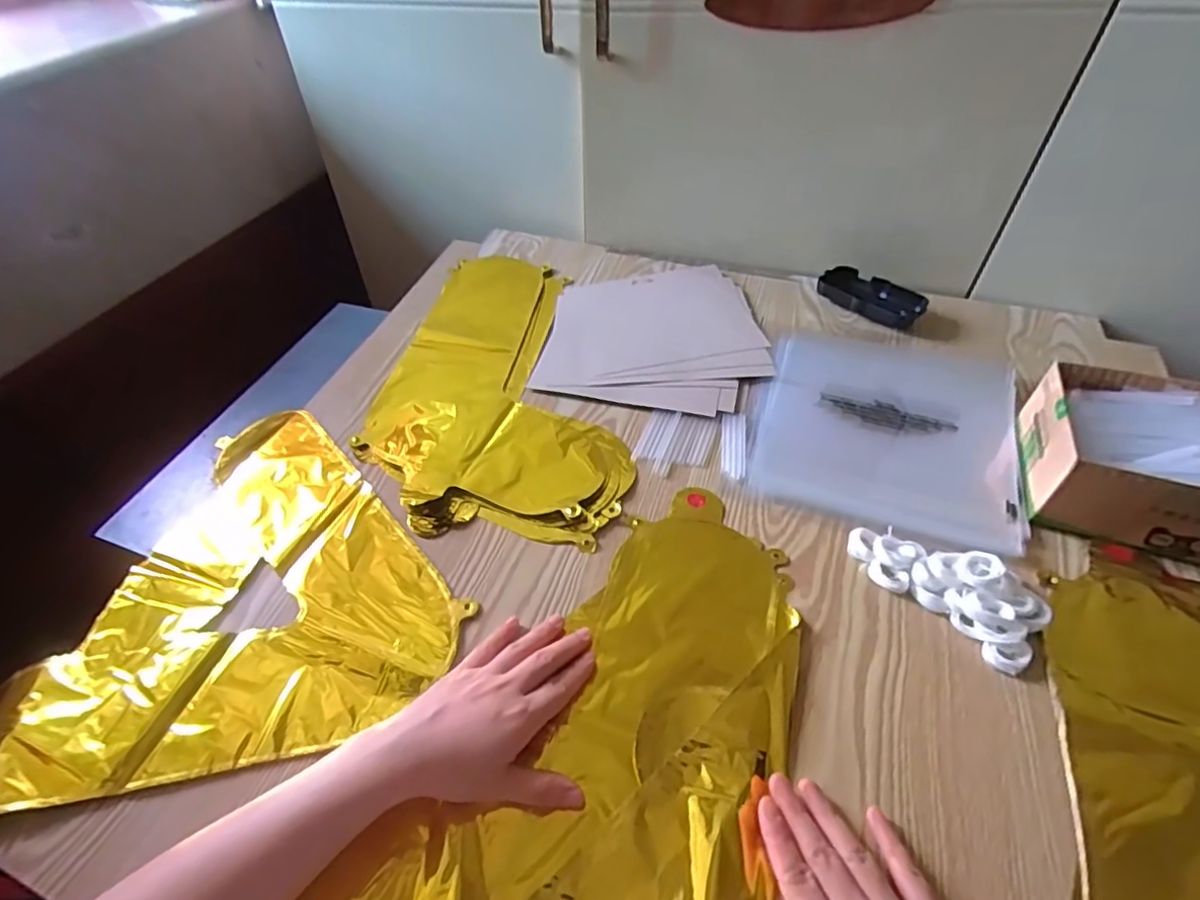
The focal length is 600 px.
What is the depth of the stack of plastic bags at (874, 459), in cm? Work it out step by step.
Opposite edges: (759, 409), (1019, 464)
True span ≈ 24.4 cm
Span in pixels = √((1019 − 759)² + (464 − 409)²) = 266 px
Distance from the camera = focal length × true span ÷ span in pixels = 600 × 24.4 ÷ 266 = 55.0 cm
